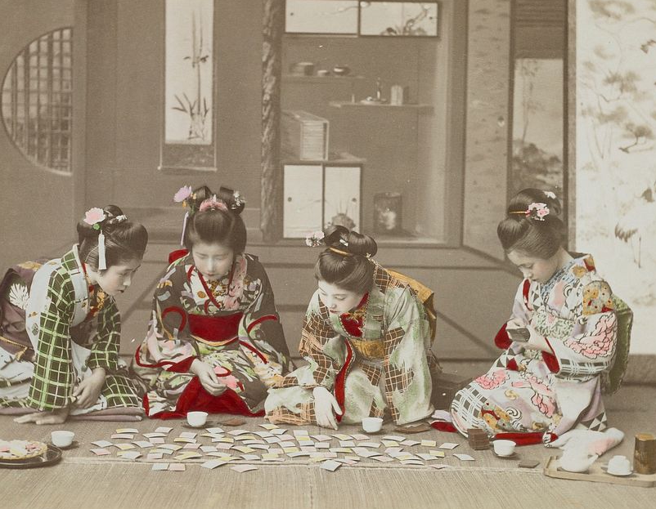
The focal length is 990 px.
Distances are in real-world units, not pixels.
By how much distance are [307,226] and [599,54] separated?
6.17 ft

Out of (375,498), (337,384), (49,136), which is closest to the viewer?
(375,498)

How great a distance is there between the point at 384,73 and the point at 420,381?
198 centimetres

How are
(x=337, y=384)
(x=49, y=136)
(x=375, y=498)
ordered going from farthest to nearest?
(x=49, y=136) > (x=337, y=384) > (x=375, y=498)

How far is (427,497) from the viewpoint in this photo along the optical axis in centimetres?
378

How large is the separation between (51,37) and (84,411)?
2.09 m

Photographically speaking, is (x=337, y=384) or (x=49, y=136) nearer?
(x=337, y=384)

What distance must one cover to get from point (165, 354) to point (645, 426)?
7.21 ft

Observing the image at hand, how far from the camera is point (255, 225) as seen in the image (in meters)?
5.70

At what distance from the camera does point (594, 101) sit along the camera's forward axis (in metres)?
4.82

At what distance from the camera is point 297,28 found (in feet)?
18.0

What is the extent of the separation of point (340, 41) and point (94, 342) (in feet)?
7.26

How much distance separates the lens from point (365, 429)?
4.29 metres

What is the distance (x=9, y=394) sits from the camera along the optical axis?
173 inches

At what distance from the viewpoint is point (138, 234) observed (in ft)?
14.2

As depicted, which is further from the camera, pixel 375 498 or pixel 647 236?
pixel 647 236

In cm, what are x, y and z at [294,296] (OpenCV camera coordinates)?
(-18, 23, 533)

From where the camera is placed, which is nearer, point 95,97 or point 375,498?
point 375,498

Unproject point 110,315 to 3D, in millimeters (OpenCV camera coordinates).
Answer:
(-991, 279, 4503)

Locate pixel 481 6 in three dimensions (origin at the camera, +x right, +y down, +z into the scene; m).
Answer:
(0.85, -1.38, 5.48)

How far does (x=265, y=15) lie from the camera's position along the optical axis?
555cm

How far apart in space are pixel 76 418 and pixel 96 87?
77.5 inches

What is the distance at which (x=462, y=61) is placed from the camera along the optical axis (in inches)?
217
